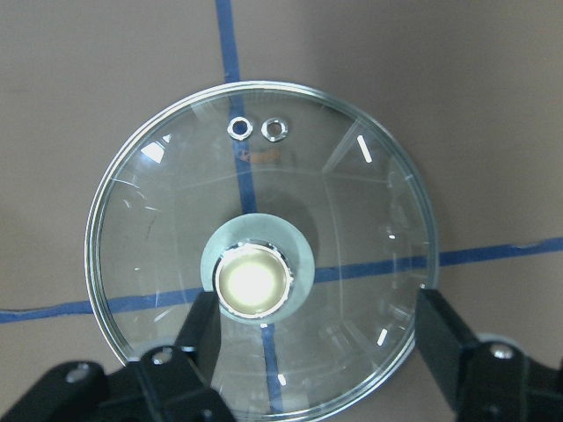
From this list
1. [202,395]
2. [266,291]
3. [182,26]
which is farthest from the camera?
[182,26]

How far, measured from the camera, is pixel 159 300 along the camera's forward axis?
11.51 inches

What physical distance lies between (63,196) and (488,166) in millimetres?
299

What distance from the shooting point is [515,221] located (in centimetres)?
29.5

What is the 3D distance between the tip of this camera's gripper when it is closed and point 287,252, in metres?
0.090

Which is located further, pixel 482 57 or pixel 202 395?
pixel 482 57

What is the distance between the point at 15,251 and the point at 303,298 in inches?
8.16

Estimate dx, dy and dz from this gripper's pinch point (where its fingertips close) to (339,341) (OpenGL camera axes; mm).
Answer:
(25, -56, -135)

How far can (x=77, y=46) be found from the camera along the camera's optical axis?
10.89 inches

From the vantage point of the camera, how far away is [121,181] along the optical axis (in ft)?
0.921

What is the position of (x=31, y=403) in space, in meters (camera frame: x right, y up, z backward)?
(-0.055, -0.041, -0.087)

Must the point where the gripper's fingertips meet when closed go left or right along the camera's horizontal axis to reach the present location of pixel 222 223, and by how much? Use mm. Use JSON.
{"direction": "left", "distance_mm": 58}

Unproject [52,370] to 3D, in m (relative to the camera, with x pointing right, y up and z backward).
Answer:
(-0.056, -0.038, -0.097)

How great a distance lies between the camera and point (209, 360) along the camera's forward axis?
135 millimetres

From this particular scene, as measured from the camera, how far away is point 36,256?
290 millimetres

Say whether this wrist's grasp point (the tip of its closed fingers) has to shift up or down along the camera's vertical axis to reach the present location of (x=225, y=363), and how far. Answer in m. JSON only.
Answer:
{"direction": "down", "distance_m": 0.072}

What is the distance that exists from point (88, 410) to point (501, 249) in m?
0.276

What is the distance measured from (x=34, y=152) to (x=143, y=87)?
0.089 metres

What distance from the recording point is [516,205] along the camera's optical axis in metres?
0.294

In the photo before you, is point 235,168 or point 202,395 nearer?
point 202,395

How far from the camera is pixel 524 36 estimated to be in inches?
11.08

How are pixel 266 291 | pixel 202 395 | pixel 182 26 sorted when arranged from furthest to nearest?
pixel 182 26 → pixel 266 291 → pixel 202 395

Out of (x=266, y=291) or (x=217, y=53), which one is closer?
(x=266, y=291)

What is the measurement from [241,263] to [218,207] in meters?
0.074

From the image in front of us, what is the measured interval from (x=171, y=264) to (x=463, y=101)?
0.233 m

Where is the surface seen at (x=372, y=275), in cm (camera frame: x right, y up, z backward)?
(5.9, -4.7, -29.2)

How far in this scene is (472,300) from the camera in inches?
11.79
